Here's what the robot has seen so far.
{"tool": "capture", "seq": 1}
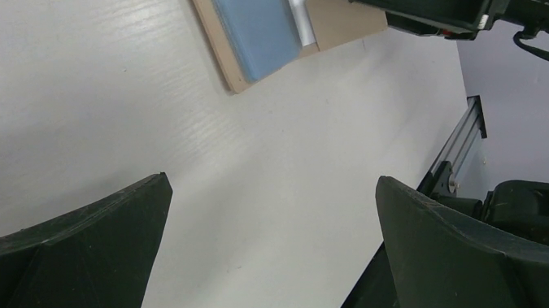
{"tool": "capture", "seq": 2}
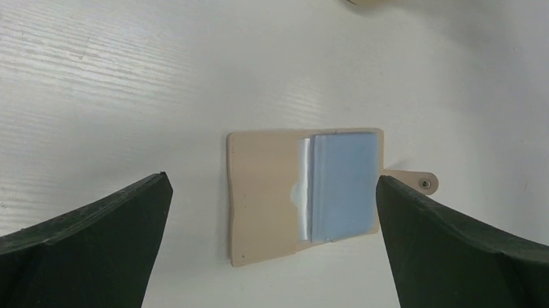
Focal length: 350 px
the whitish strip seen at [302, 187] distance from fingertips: 158 millimetres
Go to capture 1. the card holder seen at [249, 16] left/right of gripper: left
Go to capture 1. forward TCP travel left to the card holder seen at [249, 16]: 145 millimetres
